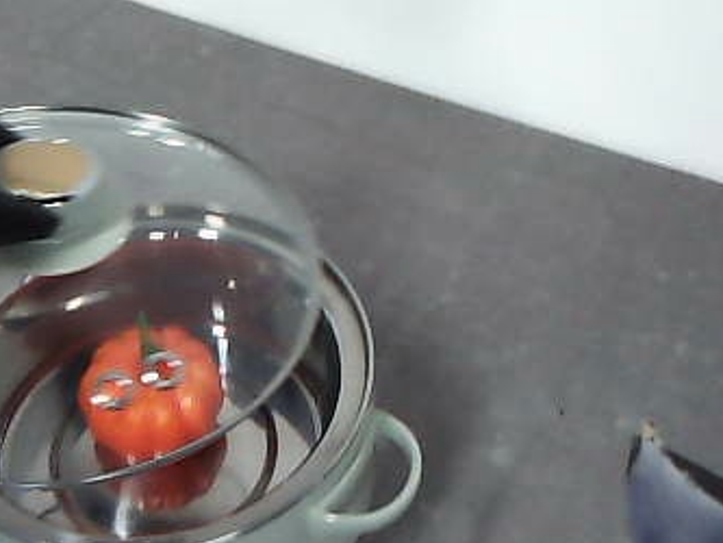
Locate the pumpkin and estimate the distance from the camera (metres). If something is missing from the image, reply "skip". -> (153,389), 0.523m
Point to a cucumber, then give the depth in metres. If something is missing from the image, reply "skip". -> skip
